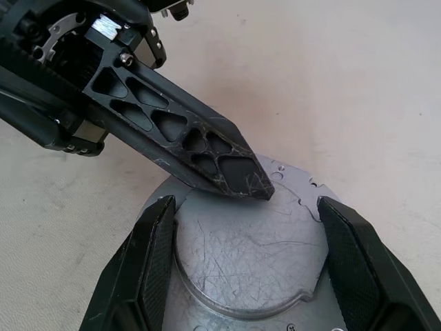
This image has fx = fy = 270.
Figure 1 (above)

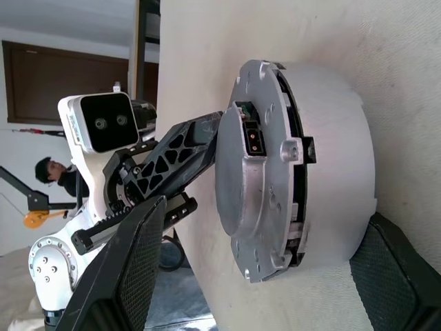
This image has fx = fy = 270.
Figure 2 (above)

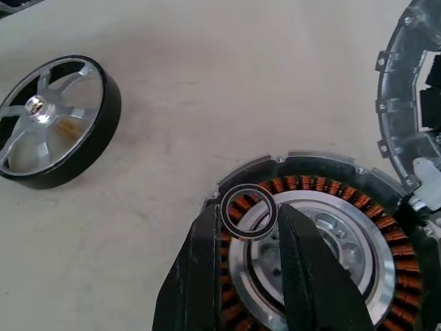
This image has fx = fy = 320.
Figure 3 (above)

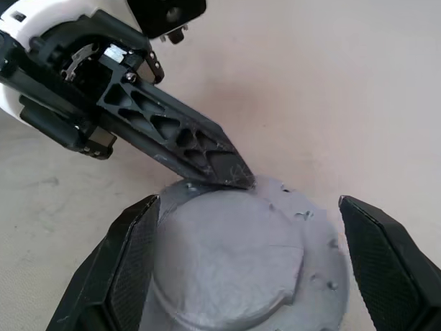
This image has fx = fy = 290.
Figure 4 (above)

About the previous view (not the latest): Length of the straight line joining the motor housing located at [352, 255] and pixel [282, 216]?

3.5 centimeters

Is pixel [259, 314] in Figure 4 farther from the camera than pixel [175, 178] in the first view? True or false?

False

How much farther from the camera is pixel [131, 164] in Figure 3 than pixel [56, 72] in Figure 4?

6.8 centimeters

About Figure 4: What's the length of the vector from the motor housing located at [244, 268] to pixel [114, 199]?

10.0 centimeters

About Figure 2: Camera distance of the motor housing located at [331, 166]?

7.1 centimeters

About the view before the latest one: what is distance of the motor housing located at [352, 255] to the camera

11.1 centimeters

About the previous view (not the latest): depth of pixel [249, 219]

10.8 centimeters

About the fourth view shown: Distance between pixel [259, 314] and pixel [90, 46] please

11.9 centimeters

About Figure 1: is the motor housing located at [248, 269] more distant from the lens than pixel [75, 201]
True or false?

False

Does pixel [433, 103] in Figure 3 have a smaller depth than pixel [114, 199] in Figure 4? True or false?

True

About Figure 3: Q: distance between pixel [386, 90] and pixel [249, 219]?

6.8 centimeters

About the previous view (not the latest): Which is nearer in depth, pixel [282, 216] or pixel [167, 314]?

Pixel [167, 314]

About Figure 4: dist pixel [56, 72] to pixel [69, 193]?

8.4 centimeters

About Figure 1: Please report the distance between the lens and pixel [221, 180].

10.0 centimeters

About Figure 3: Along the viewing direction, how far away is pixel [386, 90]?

11.6 centimeters

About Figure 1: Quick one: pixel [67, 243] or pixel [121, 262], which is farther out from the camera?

Pixel [67, 243]

